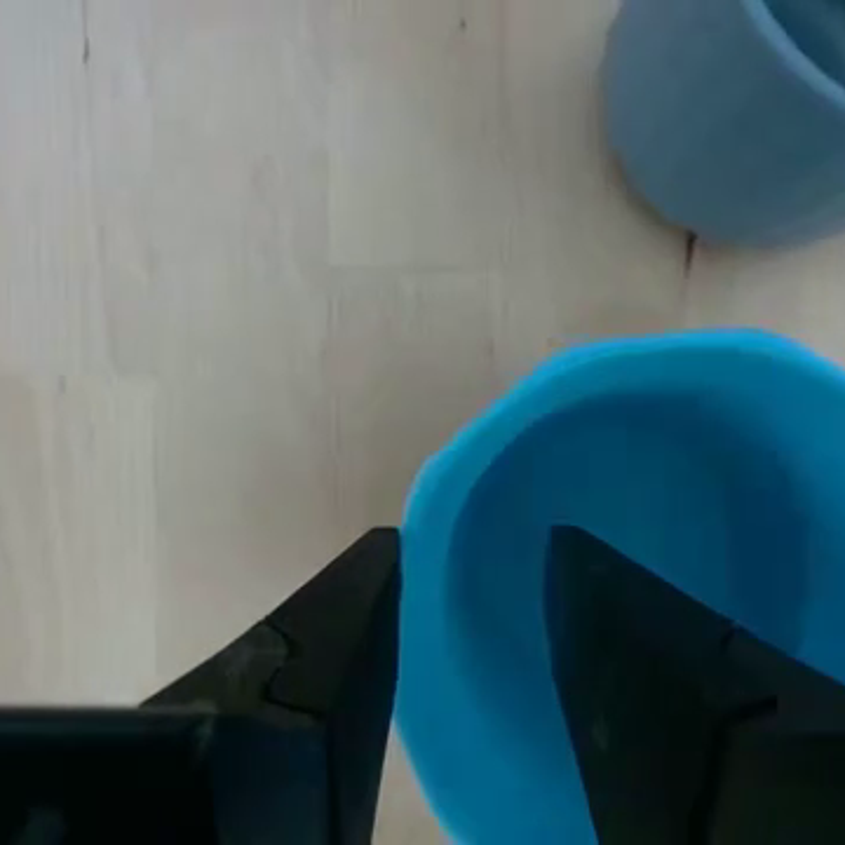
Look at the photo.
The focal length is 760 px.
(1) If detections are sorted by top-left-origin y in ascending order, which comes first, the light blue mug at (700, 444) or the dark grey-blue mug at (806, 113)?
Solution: the dark grey-blue mug
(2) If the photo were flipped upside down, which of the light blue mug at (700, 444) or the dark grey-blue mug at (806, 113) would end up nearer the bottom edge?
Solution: the dark grey-blue mug
